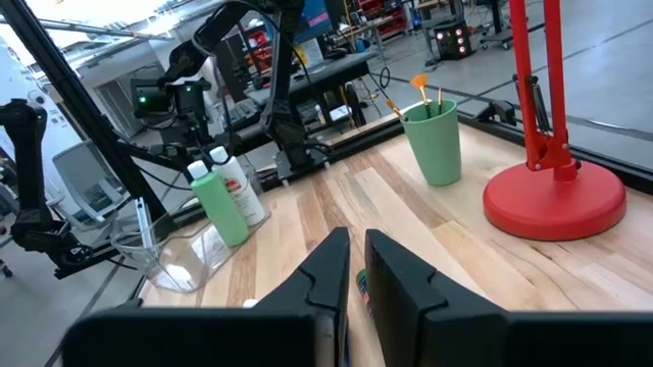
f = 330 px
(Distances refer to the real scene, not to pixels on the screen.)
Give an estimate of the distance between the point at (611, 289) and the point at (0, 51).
4.44 meters.
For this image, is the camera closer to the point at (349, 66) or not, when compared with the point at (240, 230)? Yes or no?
No.
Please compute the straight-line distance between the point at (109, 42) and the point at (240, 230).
5.04 meters.
